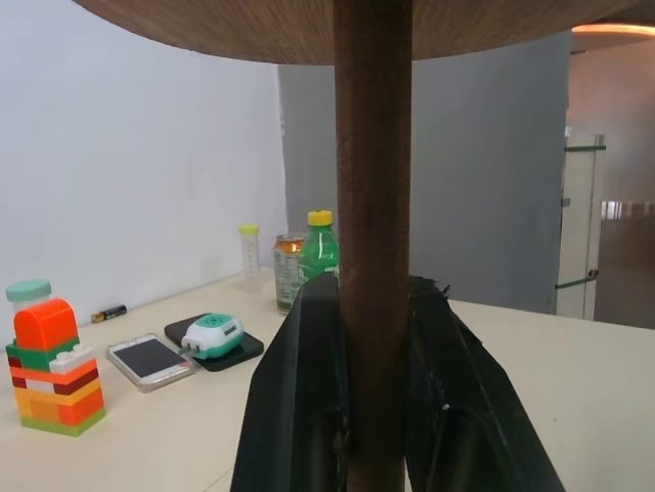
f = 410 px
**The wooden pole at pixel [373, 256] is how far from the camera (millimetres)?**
67mm

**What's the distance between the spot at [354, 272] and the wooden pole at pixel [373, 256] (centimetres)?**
0.4cm

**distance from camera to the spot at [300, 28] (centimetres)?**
8.5cm

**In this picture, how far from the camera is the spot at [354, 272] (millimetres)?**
68mm

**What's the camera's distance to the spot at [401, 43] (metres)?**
0.068m

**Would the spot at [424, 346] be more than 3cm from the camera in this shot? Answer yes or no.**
yes

